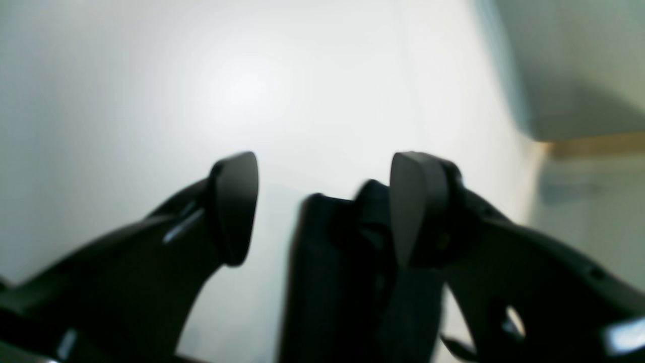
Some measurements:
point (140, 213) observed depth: 19.9 centimeters
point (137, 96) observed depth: 20.5 centimeters
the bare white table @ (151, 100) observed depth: 21.0 centimeters
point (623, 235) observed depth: 68.8 centimeters
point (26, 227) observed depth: 16.4 centimeters
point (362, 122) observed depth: 34.1 centimeters
